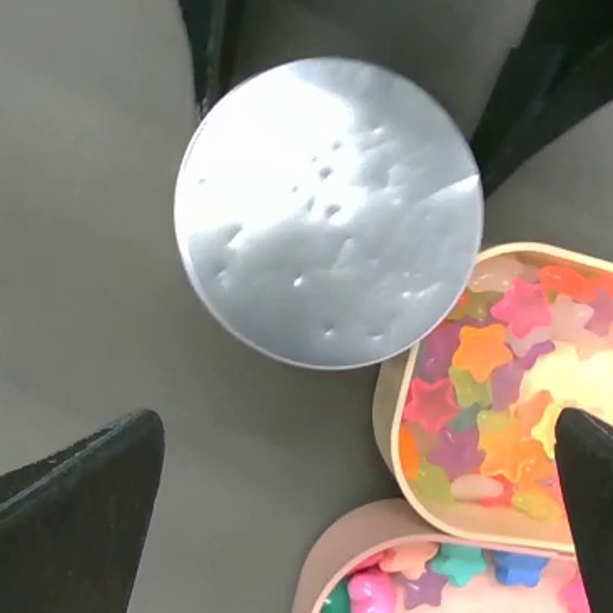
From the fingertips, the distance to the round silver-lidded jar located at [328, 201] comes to 2.5 inches.
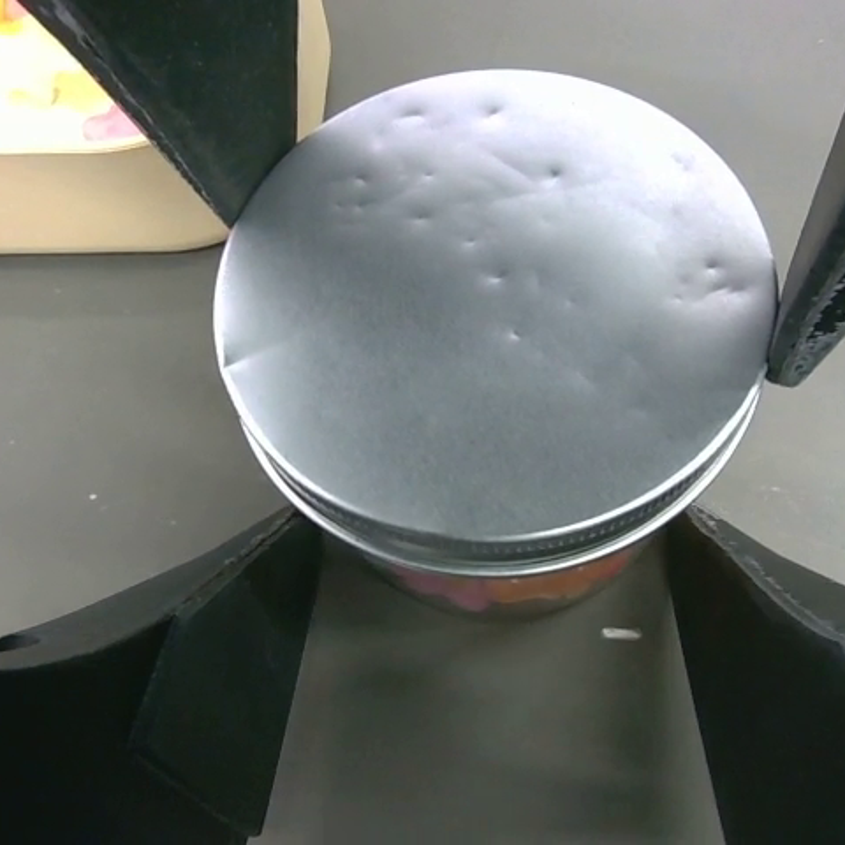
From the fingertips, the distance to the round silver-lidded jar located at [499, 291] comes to 2.5 inches.
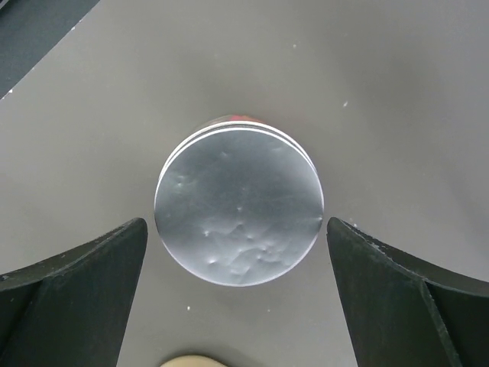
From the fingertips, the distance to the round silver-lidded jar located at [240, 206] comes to 0.4 inches.
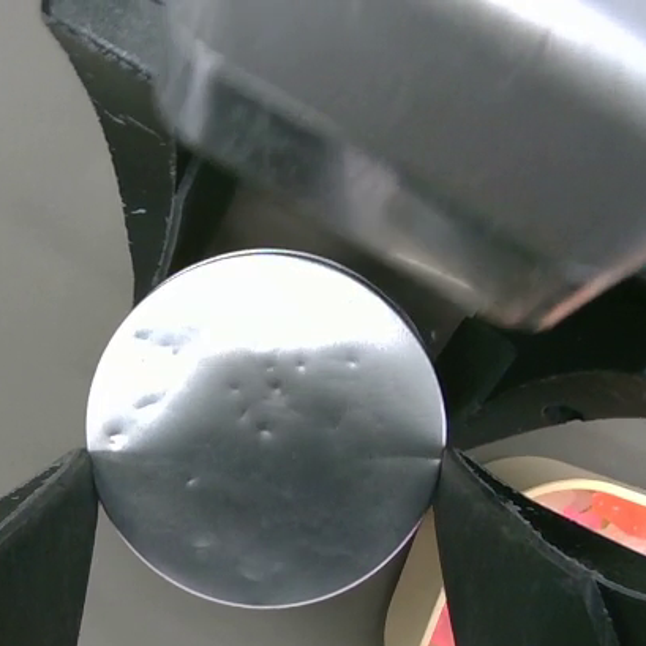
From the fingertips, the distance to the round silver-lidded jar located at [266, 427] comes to 0.7 inches.
